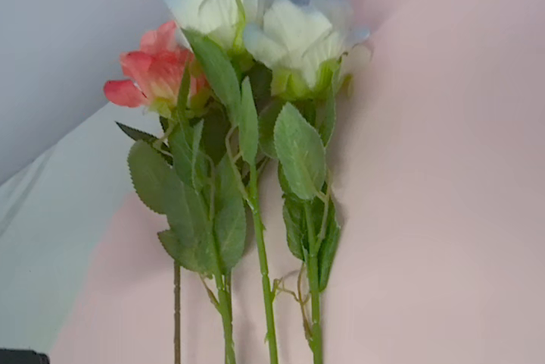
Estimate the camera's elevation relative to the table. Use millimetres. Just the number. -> 243
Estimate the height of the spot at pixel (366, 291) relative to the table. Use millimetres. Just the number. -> 0
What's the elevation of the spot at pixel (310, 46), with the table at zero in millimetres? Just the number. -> 45
